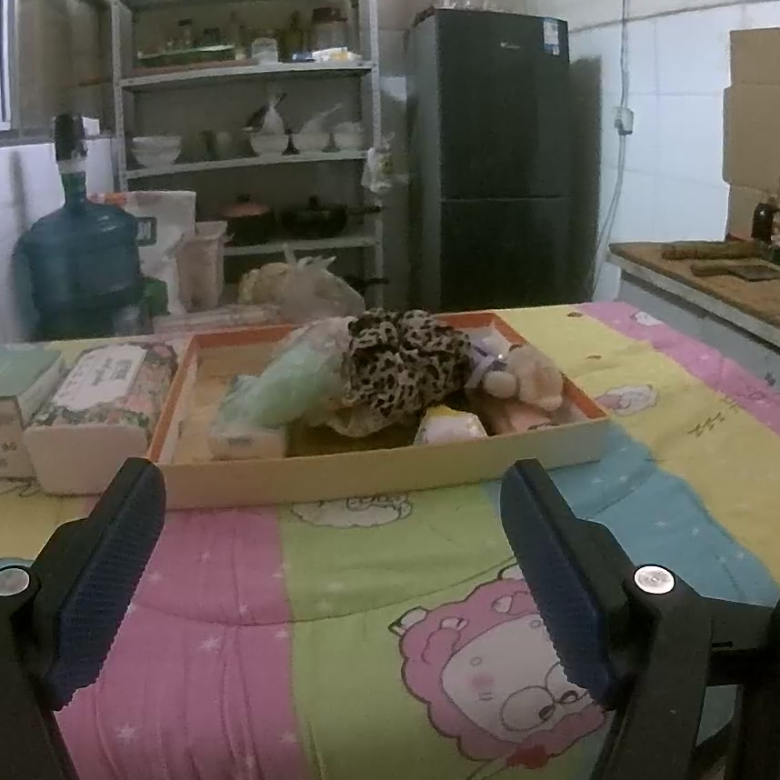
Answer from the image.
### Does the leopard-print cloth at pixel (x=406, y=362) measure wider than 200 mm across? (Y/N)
N

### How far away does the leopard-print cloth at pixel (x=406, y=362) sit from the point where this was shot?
363 mm

